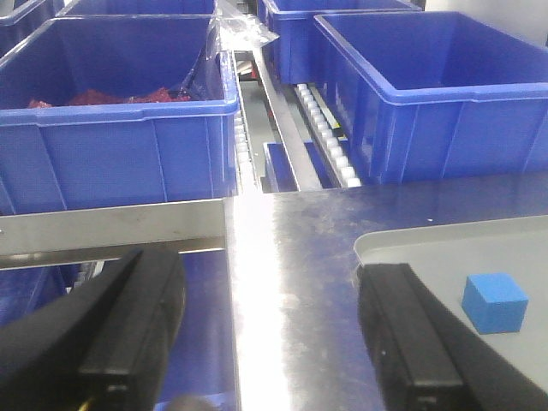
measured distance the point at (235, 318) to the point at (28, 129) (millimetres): 339
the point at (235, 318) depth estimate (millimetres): 396
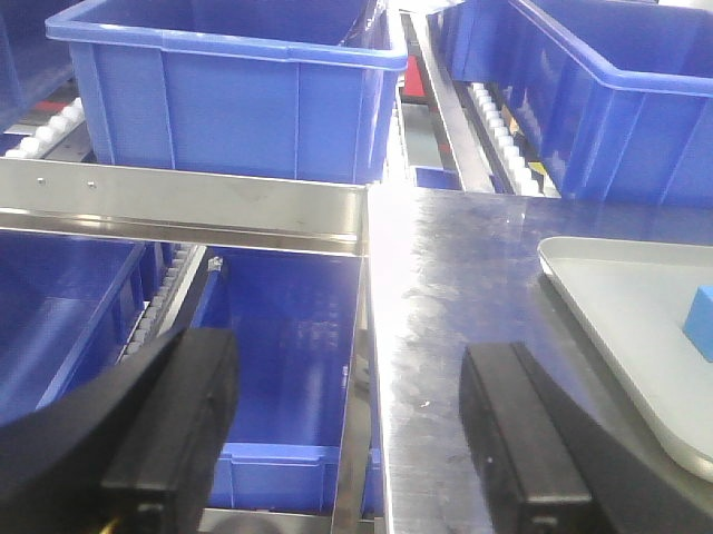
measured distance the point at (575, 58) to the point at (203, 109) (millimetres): 414
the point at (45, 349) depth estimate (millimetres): 1081
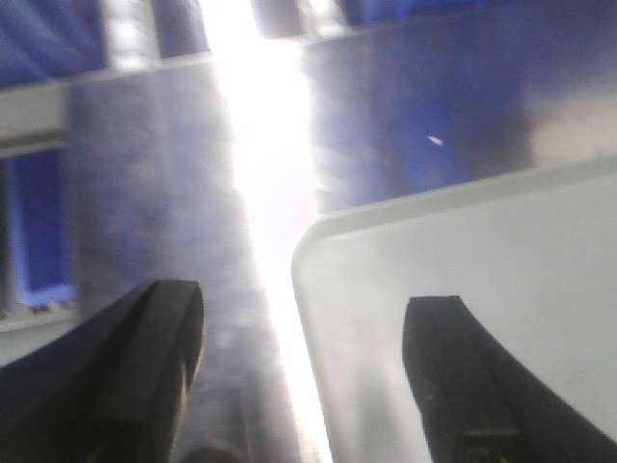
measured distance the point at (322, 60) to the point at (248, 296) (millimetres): 190
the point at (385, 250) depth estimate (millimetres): 295
